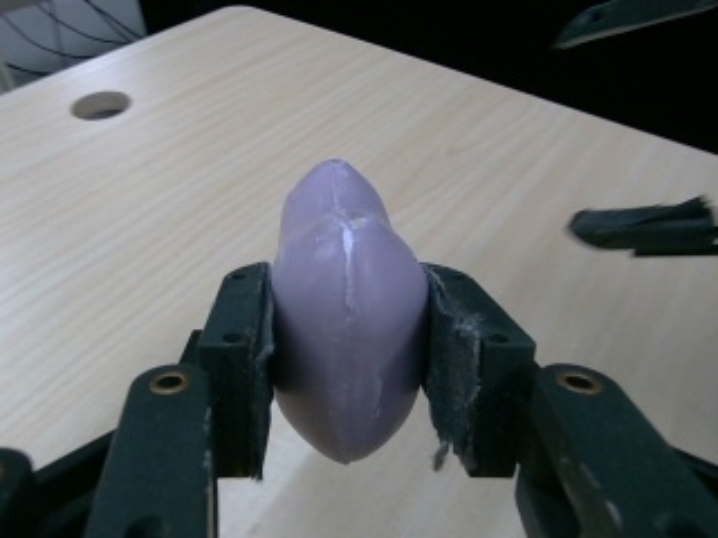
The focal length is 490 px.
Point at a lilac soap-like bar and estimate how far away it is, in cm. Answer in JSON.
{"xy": [348, 281], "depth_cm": 8.1}
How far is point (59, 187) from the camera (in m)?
0.340
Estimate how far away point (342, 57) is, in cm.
49.8
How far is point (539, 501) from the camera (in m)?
0.066
